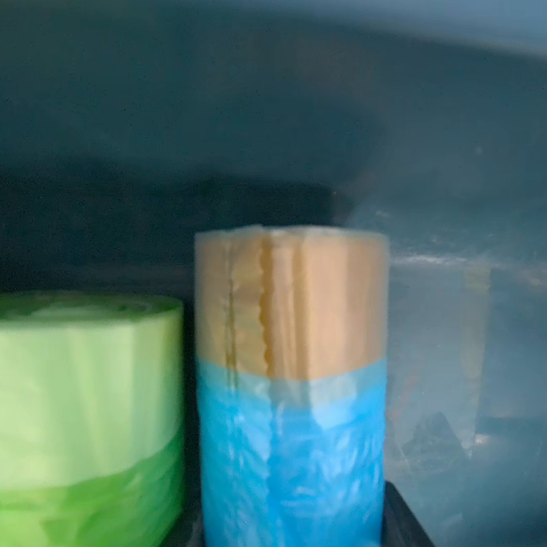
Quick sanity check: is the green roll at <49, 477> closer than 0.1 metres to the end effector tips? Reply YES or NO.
YES.
